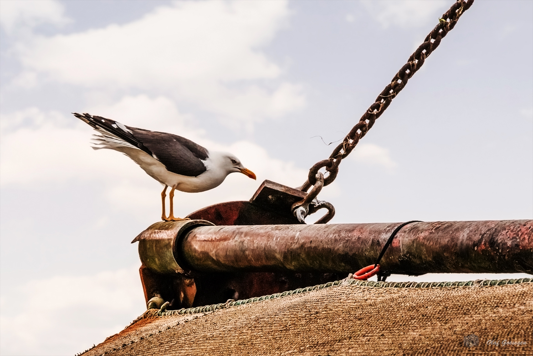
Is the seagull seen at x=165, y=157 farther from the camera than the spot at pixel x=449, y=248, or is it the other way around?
seagull seen at x=165, y=157
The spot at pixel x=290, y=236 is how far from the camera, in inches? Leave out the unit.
86.0
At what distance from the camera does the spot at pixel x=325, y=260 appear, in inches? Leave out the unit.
83.0
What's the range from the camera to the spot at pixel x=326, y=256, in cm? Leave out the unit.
210.1
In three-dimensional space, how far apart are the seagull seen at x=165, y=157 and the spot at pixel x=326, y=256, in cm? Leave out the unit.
72.4
